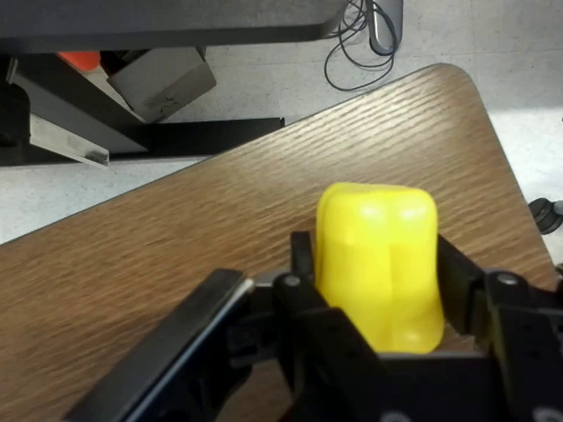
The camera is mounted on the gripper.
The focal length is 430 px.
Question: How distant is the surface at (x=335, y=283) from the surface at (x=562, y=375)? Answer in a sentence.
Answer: The Euclidean distance from the surface at (x=562, y=375) to the surface at (x=335, y=283) measures 8.2 centimeters.

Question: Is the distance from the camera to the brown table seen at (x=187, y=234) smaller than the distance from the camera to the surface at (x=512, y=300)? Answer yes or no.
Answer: No.

